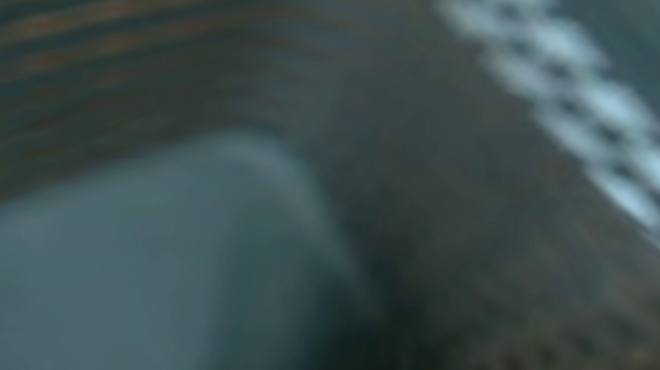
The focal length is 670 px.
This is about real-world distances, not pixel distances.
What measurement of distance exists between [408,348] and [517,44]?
20.1 centimetres

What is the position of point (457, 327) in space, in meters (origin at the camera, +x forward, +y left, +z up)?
(0.396, -0.073, -0.084)

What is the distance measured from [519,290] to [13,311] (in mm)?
272

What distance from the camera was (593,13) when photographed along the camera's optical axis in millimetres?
286

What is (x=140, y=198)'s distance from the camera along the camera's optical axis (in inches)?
16.35

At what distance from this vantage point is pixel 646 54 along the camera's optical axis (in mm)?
274

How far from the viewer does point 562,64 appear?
30.2 cm

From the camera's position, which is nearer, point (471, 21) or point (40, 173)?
point (471, 21)

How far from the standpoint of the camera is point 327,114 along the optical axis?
42.6 centimetres

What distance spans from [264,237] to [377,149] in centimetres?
9.5

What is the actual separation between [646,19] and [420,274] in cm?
19.3

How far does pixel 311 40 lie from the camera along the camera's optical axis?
0.40 m

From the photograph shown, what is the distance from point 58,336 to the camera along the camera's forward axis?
35.6 cm

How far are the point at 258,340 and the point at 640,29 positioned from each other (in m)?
0.26

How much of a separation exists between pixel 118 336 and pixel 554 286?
0.23m

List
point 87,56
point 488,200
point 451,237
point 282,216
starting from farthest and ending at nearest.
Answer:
point 282,216 → point 451,237 → point 488,200 → point 87,56

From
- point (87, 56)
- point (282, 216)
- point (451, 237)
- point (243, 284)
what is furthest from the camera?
point (282, 216)

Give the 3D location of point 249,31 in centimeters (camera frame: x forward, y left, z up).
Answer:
(38.5, 4.7, 8.8)

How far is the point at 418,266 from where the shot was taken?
0.41 metres

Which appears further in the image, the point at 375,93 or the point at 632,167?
the point at 375,93

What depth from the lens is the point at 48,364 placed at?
13.61 inches

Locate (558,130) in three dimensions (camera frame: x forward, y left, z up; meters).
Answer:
(0.312, -0.103, 0.025)
